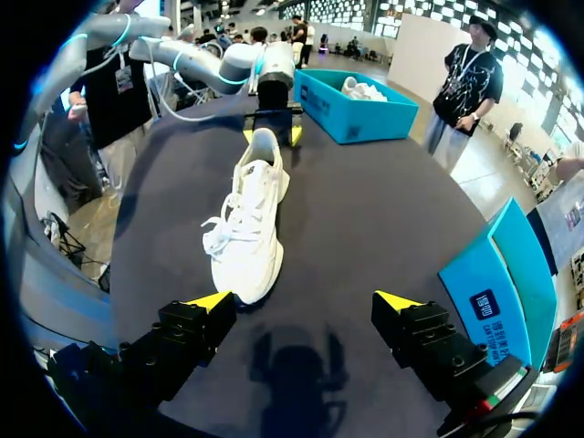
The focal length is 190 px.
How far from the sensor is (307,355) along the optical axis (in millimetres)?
226

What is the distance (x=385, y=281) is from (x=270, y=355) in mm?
217

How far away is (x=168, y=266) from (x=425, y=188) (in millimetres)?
614

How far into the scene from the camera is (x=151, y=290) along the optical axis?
0.810 feet

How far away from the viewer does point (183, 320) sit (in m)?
0.061

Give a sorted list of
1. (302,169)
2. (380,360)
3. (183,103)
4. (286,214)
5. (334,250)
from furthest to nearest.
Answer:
1. (183,103)
2. (302,169)
3. (286,214)
4. (334,250)
5. (380,360)

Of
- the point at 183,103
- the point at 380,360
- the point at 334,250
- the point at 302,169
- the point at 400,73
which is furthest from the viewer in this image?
the point at 400,73

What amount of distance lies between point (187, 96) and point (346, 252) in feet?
9.777

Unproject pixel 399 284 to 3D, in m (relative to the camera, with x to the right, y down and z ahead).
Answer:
(0.162, 0.103, 0.292)

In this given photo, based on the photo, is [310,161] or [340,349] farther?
[310,161]

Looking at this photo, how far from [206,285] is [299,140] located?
423mm

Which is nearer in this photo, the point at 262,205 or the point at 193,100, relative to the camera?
the point at 262,205

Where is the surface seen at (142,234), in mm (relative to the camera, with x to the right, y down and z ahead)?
(-349, 21, 304)

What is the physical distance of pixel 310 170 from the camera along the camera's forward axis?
0.429 m

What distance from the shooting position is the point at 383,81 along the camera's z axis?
163.29 inches

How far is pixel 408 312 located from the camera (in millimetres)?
72

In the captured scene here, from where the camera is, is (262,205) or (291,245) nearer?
(262,205)

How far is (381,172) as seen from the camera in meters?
0.446

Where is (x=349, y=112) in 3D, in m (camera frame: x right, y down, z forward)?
(0.113, -0.281, 0.415)

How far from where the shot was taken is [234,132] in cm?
51.1

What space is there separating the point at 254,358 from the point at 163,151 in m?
0.618

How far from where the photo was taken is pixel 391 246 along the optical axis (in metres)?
0.332

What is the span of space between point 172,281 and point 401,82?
663.1 centimetres
